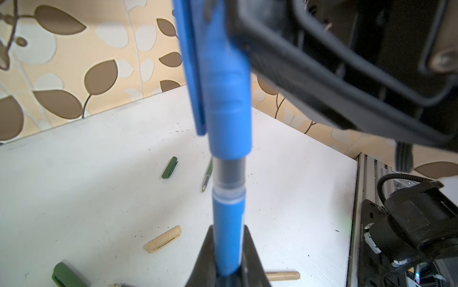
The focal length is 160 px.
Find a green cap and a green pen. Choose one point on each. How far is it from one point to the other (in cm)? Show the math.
Green cap: at (169, 167), depth ≈ 37.6 cm
Green pen: at (208, 176), depth ≈ 37.8 cm
Offset across the image ≈ 9.3 cm
Depth offset = 37.8 - 37.6 = 0.2 cm
Total distance = √(offset across the image² + depth offset²) = √(9.3² + 0.2²) = 9.3 cm
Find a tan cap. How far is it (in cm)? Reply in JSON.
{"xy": [163, 240], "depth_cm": 26.9}
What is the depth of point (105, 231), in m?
0.272
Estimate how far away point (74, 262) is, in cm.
23.9
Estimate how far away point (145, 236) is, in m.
0.277
